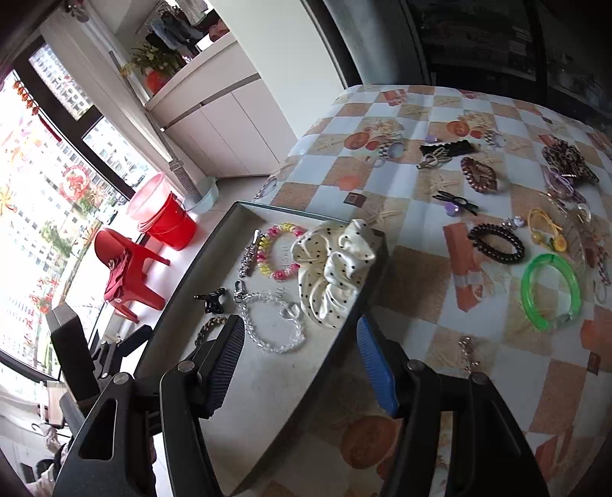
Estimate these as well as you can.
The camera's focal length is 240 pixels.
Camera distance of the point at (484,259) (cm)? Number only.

17.6

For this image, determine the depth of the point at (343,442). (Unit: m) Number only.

0.154

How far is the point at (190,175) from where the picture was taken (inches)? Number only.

61.2

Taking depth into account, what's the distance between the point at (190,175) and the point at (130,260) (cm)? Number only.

78.0

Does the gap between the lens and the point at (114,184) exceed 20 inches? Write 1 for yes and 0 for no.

1

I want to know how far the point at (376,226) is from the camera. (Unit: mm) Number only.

249

